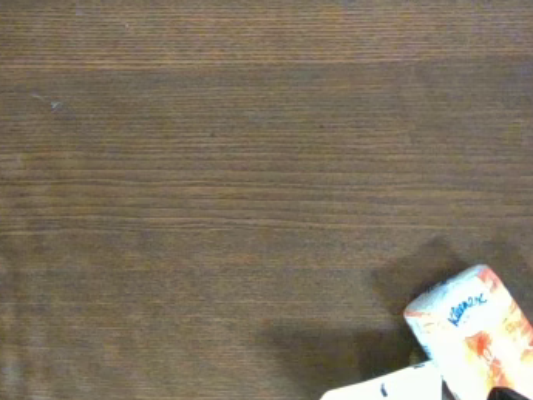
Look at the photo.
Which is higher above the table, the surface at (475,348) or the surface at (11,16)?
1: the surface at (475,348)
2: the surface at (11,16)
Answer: 1
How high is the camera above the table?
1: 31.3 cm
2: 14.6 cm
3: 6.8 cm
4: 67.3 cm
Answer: 1
